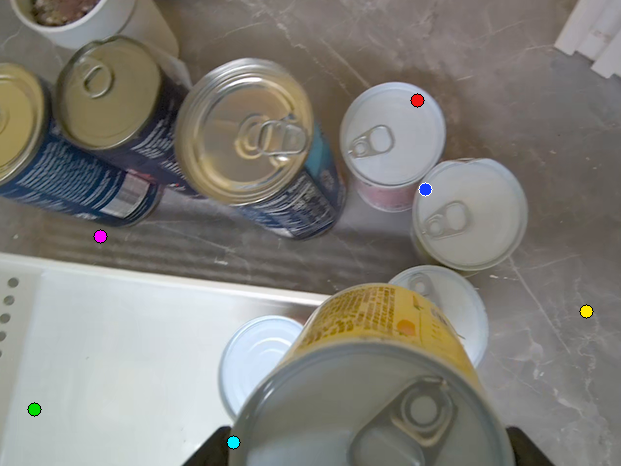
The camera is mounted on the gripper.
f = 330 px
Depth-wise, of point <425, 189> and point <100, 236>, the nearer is point <425, 189>.
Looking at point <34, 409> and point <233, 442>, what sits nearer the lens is point <233, 442>.
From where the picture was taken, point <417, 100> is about 23.8 cm away.
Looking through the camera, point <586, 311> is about 23.2 cm away.
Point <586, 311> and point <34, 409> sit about 49.4 cm from each other.
